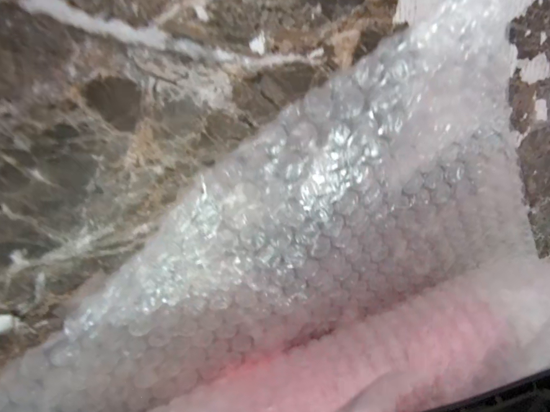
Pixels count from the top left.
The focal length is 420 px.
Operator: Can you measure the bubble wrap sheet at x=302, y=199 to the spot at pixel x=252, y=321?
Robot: 5.9 centimeters.
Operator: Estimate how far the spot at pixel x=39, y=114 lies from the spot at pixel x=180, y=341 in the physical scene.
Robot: 9.6 centimeters.
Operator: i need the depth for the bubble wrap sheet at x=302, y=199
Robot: 18.1 centimeters.
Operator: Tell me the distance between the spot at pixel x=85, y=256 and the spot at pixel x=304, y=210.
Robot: 8.5 centimeters.
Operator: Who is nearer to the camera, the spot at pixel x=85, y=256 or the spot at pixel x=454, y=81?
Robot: The spot at pixel x=85, y=256.
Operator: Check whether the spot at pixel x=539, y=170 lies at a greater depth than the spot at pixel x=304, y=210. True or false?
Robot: True.
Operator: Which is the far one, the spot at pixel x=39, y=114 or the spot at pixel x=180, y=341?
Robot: The spot at pixel x=180, y=341.
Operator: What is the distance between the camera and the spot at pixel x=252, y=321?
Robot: 19.4 centimeters.
